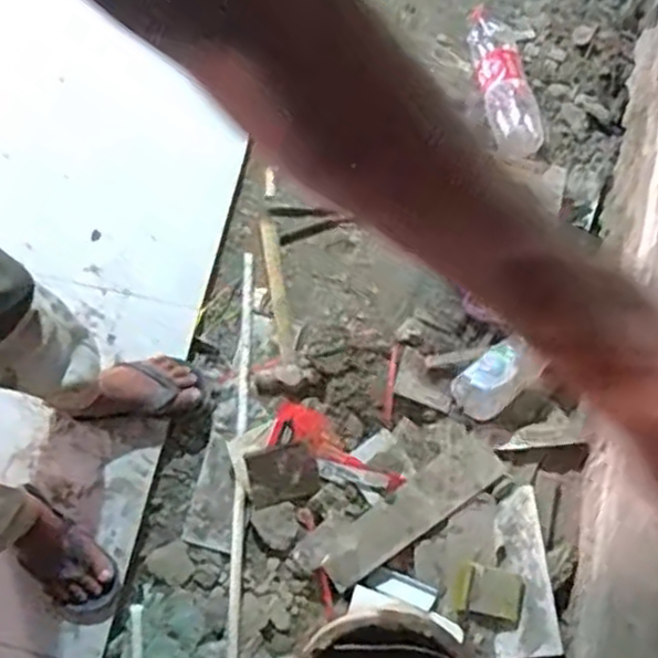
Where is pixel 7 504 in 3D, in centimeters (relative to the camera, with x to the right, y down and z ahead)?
(-44.1, 24.1, 103.5)

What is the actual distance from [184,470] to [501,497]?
533 millimetres

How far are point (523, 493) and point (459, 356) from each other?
255 mm

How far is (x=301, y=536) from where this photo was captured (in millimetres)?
1262

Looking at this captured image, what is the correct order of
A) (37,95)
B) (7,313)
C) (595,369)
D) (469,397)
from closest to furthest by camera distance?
(595,369) < (7,313) < (469,397) < (37,95)

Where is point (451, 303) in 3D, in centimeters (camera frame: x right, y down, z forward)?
(22.1, -4.6, 138.4)

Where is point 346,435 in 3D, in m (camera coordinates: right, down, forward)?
(0.030, 0.180, 1.301)

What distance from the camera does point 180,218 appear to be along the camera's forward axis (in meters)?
1.415

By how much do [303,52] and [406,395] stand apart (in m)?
1.050

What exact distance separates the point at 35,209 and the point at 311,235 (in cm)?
51.1

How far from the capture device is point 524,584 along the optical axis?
121.5 cm

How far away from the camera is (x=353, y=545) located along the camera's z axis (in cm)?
125.3

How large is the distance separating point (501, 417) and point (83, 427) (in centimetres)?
71.2

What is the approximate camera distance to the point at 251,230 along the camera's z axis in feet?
4.601

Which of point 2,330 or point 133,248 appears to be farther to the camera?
point 133,248

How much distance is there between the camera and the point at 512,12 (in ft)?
5.305

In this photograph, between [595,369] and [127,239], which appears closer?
[595,369]

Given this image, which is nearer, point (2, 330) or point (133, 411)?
point (2, 330)

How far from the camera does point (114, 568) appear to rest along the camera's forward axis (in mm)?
1200

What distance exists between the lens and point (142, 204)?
4.671ft

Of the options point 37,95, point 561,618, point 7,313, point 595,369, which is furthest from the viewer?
point 37,95

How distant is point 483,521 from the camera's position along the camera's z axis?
127.1 centimetres

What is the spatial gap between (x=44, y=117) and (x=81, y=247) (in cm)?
31.9
